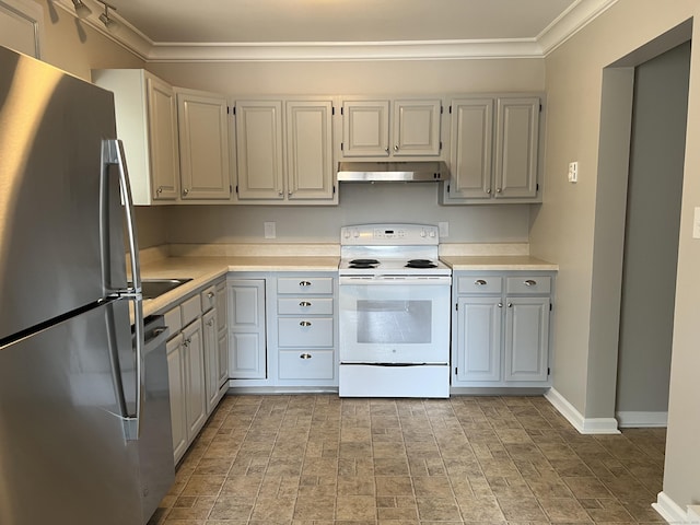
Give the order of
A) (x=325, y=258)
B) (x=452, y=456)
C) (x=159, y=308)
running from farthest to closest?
(x=325, y=258)
(x=452, y=456)
(x=159, y=308)

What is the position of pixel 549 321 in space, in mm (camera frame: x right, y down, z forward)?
(1366, 401, 3330)

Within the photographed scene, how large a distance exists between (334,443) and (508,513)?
100cm

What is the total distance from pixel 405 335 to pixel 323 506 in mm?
1388

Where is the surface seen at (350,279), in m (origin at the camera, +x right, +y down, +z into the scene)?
(0.00, 0.12, 3.30)

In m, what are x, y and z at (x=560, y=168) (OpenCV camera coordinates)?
(1.39, -0.62, 3.22)

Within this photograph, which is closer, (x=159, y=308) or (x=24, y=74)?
(x=24, y=74)

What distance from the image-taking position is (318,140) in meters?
3.52

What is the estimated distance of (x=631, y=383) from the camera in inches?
115

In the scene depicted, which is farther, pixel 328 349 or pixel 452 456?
pixel 328 349

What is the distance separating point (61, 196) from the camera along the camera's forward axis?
1.21 m

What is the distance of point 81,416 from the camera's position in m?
1.29

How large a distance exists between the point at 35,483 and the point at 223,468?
4.88 feet

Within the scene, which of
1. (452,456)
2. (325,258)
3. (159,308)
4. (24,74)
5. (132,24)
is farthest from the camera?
(325,258)

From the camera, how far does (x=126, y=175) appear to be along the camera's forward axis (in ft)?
4.78

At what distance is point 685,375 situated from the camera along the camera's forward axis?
6.35 ft

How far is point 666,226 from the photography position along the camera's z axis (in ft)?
9.09

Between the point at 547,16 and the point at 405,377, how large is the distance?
8.20ft

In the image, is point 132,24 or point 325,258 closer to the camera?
point 132,24

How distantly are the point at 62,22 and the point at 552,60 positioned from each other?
3.08m

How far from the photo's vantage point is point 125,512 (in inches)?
62.4

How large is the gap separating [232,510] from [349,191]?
2.43 metres

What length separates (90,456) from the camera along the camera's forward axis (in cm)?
134
